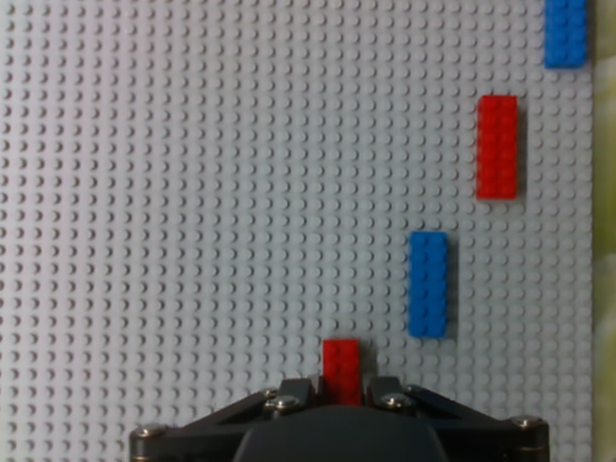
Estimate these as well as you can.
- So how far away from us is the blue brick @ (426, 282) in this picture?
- 10.1 in
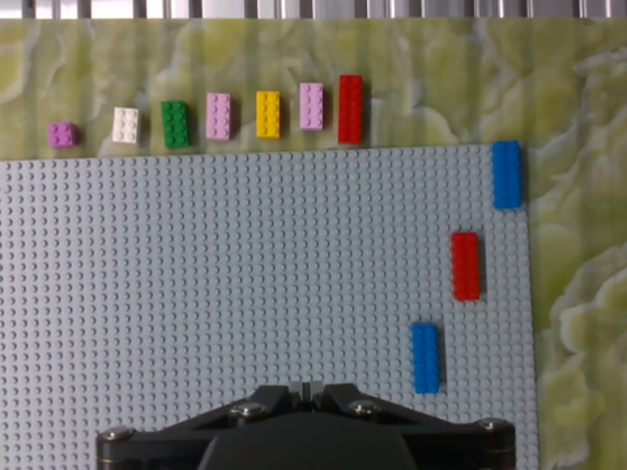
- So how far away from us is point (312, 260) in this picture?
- 16.5 in
